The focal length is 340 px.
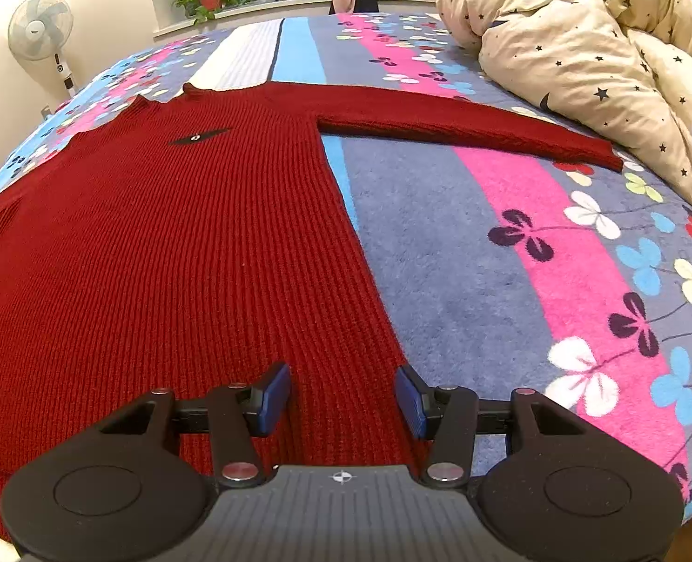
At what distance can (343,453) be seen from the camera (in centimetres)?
13.3

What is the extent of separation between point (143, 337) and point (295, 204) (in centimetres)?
15.8

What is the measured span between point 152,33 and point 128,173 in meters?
1.955

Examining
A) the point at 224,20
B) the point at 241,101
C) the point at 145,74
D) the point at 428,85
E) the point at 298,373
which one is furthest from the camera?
the point at 224,20

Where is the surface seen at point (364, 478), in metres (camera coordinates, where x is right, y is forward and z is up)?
(0.003, 0.056, -0.036)

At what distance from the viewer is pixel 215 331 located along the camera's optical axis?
0.663 ft

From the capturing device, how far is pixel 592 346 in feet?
0.666

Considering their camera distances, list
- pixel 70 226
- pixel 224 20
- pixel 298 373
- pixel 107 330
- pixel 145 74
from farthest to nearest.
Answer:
pixel 224 20 → pixel 145 74 → pixel 70 226 → pixel 107 330 → pixel 298 373

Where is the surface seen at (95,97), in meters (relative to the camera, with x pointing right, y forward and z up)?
(-0.760, 0.745, 0.567)

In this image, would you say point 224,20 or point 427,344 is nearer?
point 427,344

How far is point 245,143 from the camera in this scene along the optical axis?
360 mm

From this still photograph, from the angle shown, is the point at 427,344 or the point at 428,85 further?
the point at 428,85

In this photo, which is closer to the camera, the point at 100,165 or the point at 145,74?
the point at 100,165

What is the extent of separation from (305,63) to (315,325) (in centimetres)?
67.1

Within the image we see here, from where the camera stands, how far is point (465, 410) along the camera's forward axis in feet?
0.264

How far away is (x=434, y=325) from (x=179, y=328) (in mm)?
165

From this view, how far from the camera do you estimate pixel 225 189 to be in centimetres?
30.5

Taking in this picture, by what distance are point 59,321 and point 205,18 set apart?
2060mm

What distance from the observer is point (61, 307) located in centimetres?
21.6

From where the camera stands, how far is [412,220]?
0.938 feet

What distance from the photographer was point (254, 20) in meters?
1.541

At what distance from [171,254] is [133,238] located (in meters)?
0.056

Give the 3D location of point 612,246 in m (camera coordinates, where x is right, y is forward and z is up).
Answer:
(0.261, 0.267, 0.035)
